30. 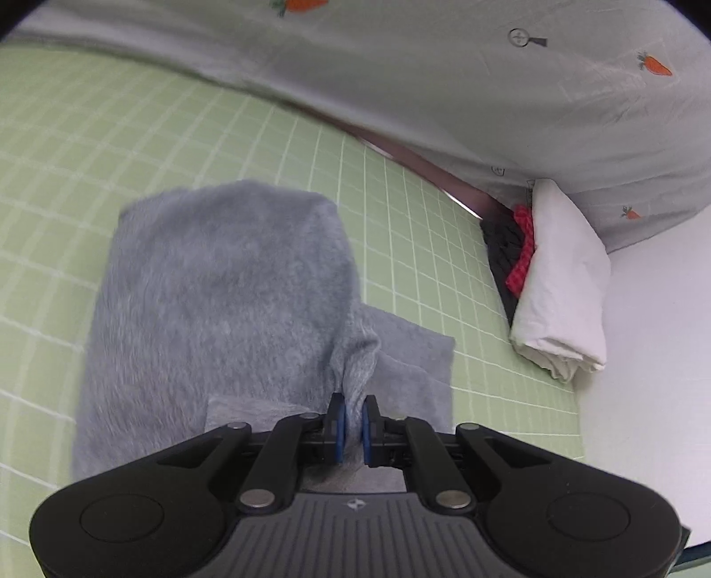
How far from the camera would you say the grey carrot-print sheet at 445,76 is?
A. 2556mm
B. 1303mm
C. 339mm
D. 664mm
C
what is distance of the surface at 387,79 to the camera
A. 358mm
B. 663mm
A
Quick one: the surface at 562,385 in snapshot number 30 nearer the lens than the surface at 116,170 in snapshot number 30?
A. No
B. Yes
A
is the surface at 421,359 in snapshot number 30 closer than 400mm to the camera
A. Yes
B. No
A
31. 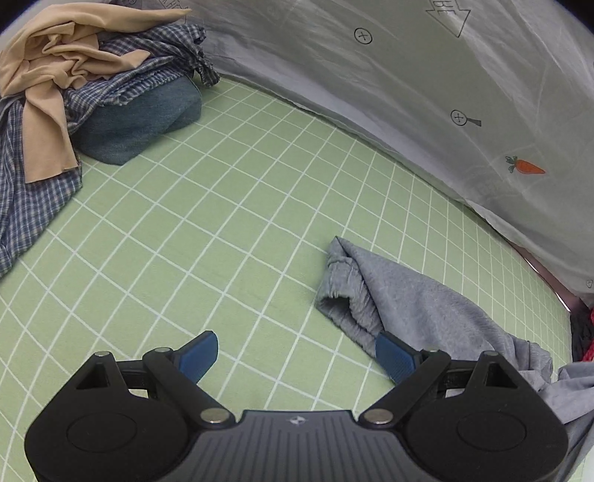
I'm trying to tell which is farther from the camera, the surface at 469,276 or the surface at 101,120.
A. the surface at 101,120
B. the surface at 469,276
B
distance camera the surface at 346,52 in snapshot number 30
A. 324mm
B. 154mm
A
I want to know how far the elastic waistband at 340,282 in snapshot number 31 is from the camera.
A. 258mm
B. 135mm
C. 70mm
A
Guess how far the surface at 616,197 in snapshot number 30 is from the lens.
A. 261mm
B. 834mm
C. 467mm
C
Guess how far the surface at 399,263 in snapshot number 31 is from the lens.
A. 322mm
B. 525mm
A
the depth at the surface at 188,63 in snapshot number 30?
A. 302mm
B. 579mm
A
